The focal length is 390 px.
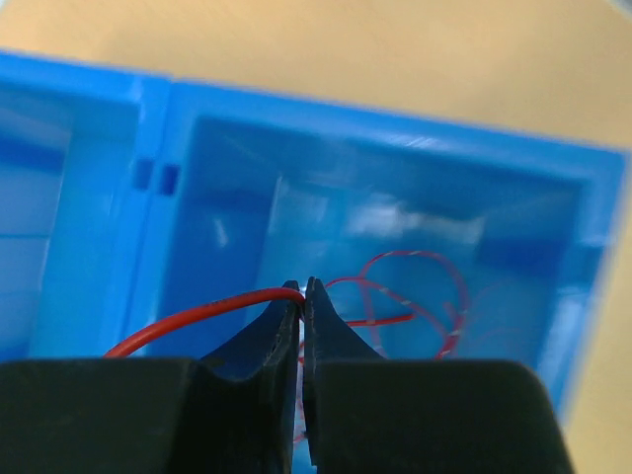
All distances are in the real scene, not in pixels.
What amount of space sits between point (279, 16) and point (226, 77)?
55 millimetres

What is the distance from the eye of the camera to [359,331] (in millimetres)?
246

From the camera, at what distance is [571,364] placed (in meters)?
0.129

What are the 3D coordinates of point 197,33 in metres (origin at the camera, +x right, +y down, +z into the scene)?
(-0.085, -0.146, 0.272)

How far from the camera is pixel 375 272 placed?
0.805ft

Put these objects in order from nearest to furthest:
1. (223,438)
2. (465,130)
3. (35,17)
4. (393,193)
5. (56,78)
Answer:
(223,438), (465,130), (56,78), (393,193), (35,17)

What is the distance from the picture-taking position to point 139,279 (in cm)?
15.3

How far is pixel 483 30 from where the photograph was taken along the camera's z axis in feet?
0.797

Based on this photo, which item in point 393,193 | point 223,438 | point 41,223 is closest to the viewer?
point 223,438

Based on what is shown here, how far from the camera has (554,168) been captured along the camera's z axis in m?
0.131

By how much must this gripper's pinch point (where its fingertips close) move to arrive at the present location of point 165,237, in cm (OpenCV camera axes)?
(-5.5, -2.0, 0.3)

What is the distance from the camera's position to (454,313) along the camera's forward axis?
236mm

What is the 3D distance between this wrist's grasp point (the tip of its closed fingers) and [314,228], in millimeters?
106

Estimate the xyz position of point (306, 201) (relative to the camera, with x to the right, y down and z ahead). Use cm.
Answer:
(-0.7, -2.4, 25.2)

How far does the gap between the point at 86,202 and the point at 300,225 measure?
158mm

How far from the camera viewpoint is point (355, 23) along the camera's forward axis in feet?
0.837

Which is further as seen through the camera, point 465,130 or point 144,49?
point 144,49

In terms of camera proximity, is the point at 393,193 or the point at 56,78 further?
the point at 393,193

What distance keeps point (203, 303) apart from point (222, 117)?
0.293ft

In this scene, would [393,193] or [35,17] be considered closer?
[393,193]

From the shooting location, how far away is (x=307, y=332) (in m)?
0.096

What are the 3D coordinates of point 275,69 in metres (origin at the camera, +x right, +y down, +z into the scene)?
(-0.029, -0.115, 0.263)

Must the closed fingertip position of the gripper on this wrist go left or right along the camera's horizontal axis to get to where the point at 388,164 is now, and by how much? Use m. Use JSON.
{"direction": "right", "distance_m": 0.035}

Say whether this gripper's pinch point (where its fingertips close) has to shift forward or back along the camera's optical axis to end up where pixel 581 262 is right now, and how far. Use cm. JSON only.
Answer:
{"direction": "back", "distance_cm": 2.0}

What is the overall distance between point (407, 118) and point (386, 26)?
14.6 cm

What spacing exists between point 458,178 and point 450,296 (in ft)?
0.325

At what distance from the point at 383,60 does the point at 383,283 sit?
14.4 centimetres
